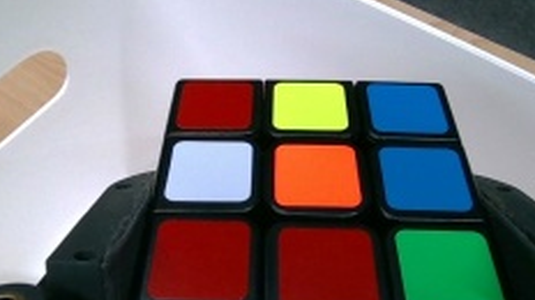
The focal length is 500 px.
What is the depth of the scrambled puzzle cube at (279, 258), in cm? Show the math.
Physical span ≈ 5.5 cm
Edge pixels: (148, 258), (492, 258)
Span in the image = 492 - 148 = 344 px
Distance from the camera = focal length · physical span / span in the image = 500 · 5.5 / 344 = 8.0 cm
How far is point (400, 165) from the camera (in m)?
0.091
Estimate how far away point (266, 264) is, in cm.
7.9
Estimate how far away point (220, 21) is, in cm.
19.4
